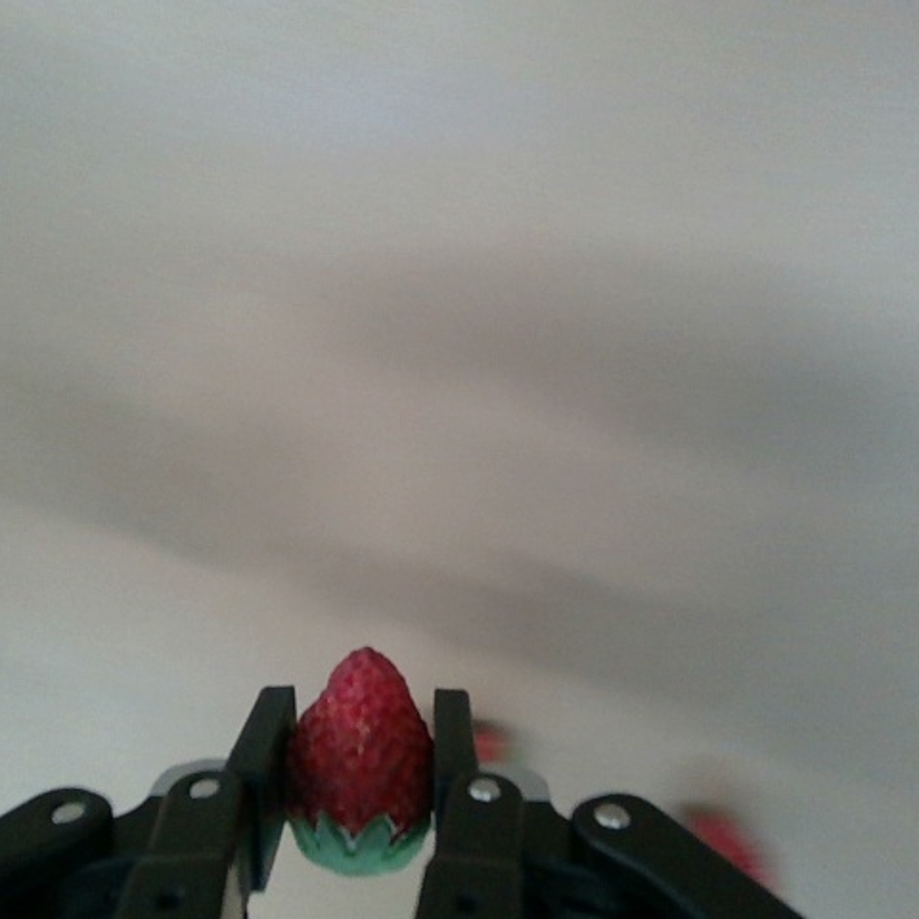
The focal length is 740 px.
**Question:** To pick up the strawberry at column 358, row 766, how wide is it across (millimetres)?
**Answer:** 26

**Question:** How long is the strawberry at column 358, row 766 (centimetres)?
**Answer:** 3.8

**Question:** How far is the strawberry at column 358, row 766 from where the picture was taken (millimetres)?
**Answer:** 124

